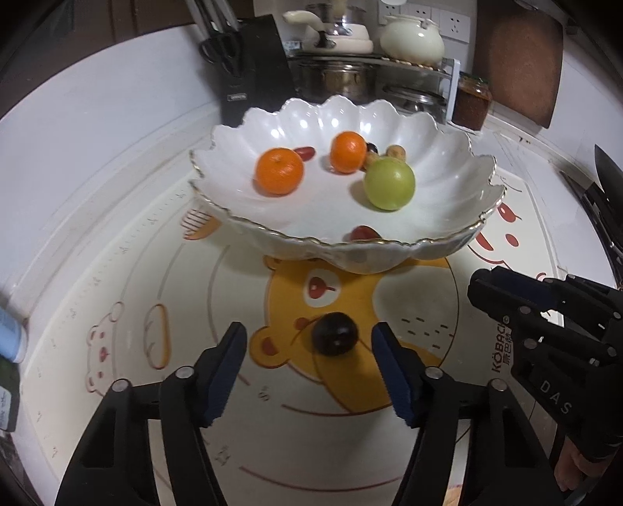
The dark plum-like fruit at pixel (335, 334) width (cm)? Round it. 3 cm
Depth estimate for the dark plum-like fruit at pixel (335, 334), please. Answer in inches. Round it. 5 in
